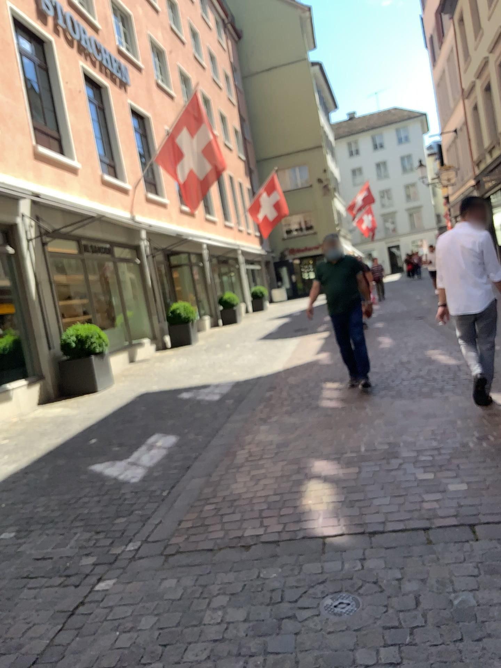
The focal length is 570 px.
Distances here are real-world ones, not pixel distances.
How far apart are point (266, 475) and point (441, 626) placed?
1.97 m

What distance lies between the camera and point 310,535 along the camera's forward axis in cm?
287

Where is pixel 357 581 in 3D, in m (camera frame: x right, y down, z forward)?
(0.44, 1.04, 2.35)

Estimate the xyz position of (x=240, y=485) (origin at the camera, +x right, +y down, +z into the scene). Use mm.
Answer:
(-76, 1020, 3762)

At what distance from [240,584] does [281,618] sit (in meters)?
0.36

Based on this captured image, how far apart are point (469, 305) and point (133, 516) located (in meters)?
2.96

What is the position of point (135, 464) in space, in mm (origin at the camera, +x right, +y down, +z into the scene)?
(-948, 1084, 4629)

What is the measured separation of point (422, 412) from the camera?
462 cm

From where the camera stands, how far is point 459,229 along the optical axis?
4508mm

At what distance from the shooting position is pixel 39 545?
3.35 m

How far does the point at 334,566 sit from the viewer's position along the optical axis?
2.51 m

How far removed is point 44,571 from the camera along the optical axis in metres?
3.00

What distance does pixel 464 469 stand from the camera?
3336 mm

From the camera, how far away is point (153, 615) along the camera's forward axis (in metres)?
2.38

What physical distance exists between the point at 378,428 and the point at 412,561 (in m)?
2.01

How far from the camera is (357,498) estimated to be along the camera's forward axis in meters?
3.19

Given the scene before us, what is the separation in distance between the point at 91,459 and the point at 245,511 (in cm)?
216
